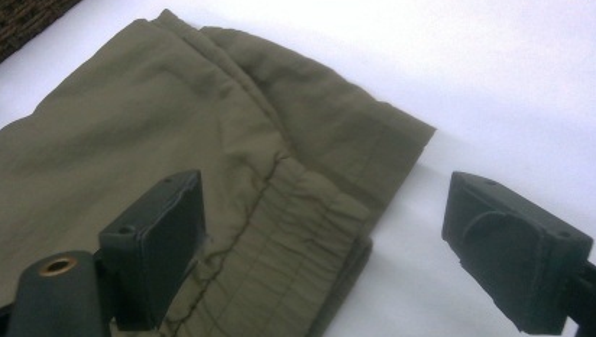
- which farther the basket at 23,15 vs the garment at 206,151: basket
- which farther point 488,232 vs point 304,155: point 304,155
- which farther point 240,213 vs point 190,77: point 190,77
